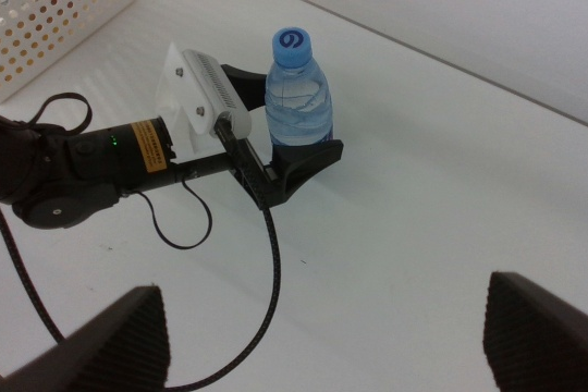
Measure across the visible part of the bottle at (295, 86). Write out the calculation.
Actual size: about 5.7 cm
Endpoints: (265, 89), (327, 83)
Apparent size = sqrt((327 - 265)^2 + (89 - 83)^2) = 62 px
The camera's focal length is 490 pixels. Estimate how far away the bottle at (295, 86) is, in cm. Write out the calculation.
Distance = focal length * actual size / apparent size = 490 * 5.7 / 62 = 45.0 cm
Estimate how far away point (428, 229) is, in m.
0.49
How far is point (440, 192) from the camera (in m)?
0.51
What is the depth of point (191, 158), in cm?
38.1
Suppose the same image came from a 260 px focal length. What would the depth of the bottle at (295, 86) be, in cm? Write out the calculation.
Distance = focal length * actual size / apparent size = 260 * 5.7 / 62 = 23.9 cm
